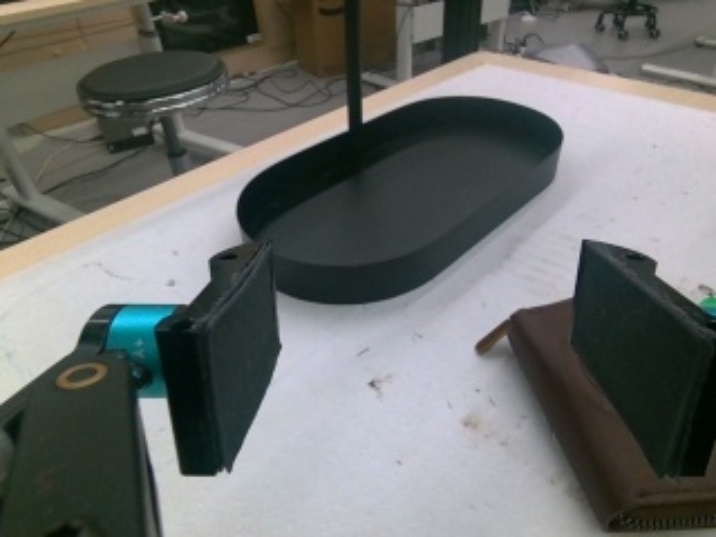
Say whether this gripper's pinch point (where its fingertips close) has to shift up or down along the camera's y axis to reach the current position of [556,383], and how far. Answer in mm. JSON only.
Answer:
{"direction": "down", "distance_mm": 43}

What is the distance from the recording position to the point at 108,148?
1987 mm

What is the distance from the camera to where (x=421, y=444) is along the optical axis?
218mm

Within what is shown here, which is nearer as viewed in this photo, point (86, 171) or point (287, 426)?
point (287, 426)

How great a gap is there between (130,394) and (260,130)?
2.129 meters

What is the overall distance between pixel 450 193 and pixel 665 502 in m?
0.264

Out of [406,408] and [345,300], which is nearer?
[406,408]

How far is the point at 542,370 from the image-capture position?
0.217 meters

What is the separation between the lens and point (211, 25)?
247.7 centimetres

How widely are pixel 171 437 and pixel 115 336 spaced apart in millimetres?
171

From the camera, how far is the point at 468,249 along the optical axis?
32.5 centimetres

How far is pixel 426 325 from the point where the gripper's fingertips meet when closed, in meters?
0.166

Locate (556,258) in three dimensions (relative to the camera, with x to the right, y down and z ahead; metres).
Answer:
(0.132, -0.007, 0.315)

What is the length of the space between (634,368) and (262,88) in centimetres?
261.9

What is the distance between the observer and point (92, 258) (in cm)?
34.8

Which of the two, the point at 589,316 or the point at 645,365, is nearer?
the point at 645,365

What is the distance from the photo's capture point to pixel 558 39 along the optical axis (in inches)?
110.62

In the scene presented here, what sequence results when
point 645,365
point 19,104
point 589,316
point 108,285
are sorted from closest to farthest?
point 645,365 < point 589,316 < point 108,285 < point 19,104

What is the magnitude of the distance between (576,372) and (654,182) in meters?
0.258

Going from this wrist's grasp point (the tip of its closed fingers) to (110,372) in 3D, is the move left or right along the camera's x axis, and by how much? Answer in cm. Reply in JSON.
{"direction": "left", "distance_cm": 4.9}

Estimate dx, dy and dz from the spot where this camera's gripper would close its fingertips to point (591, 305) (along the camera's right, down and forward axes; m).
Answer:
(0.035, 0.000, -0.012)

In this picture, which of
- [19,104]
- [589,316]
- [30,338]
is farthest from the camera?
[19,104]

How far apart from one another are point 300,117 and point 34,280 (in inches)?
76.36

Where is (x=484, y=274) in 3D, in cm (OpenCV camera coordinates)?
(8.1, 0.4, 30.7)

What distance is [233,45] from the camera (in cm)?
257.9

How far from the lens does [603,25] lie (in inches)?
119.36

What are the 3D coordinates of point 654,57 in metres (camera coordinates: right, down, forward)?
(1.617, -1.154, 2.548)
